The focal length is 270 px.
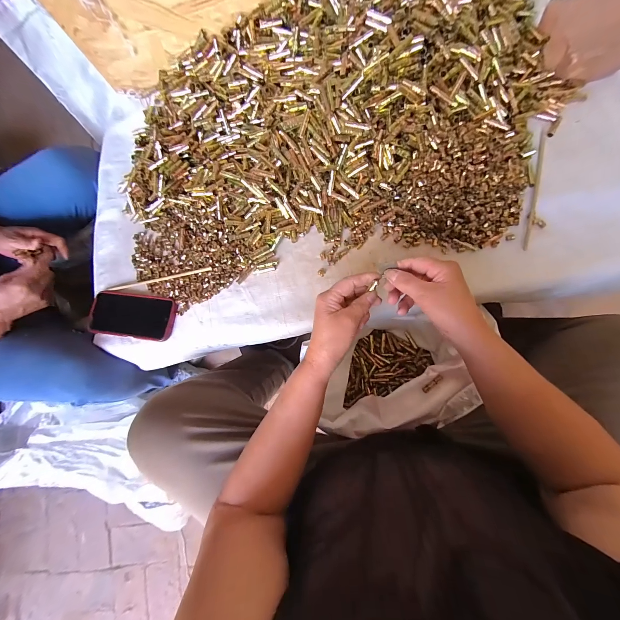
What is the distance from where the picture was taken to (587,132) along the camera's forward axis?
0.44 m

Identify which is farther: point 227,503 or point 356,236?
point 356,236

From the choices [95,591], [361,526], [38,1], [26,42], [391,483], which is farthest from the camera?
[95,591]

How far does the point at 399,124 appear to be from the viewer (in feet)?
1.34

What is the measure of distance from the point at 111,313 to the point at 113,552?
0.78 meters

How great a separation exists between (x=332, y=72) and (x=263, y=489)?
1.955 feet

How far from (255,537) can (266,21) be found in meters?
0.75

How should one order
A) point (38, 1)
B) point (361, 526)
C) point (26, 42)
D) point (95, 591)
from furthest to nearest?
point (95, 591)
point (26, 42)
point (38, 1)
point (361, 526)

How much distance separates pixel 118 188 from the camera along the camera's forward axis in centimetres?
55.8

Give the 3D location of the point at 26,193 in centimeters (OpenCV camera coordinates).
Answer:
(-54.5, -22.4, 52.9)

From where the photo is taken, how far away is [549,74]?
0.45m

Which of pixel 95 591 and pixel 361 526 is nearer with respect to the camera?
pixel 361 526

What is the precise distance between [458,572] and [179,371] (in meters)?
0.78

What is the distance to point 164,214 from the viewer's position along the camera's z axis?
1.730 ft

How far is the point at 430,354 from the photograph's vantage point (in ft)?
1.86

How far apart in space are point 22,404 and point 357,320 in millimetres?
826

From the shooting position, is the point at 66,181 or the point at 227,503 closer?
the point at 227,503

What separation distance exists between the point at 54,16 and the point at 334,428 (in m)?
0.79

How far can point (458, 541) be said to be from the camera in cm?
22.4

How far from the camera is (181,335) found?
1.622 ft

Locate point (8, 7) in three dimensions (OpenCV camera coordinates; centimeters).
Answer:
(-48.3, -48.5, 44.0)

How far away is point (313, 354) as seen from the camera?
0.35 m

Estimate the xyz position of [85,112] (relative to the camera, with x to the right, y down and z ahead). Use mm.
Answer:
(-472, -415, 578)
